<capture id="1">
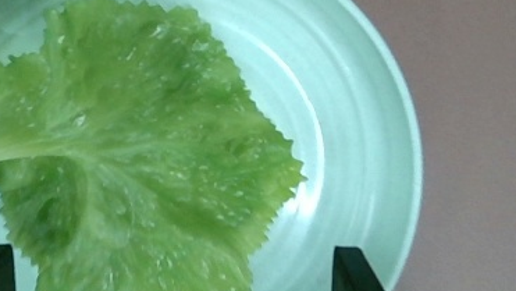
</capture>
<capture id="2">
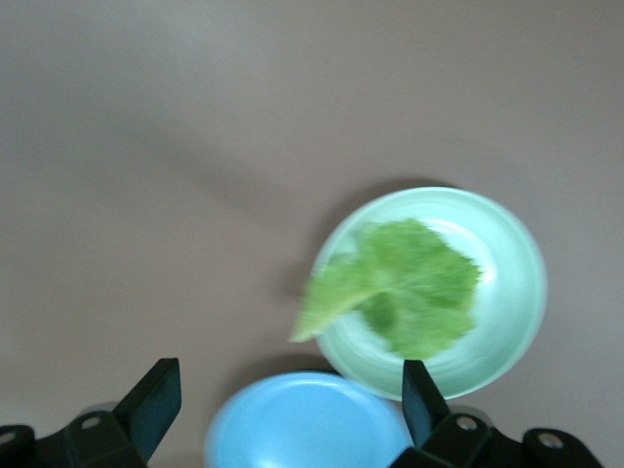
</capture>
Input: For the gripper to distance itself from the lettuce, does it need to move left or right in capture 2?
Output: Left.
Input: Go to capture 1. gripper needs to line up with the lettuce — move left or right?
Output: Left.
